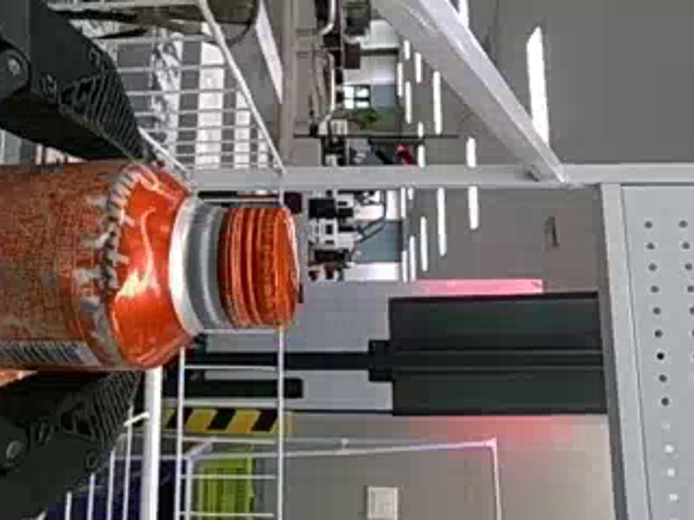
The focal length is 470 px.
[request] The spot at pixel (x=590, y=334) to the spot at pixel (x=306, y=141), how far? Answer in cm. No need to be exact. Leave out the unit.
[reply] 655
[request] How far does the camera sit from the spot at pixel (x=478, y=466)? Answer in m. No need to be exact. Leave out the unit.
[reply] 1.86
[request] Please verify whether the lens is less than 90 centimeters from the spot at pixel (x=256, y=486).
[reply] no
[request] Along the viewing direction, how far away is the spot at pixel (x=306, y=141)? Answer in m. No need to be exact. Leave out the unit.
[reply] 7.37
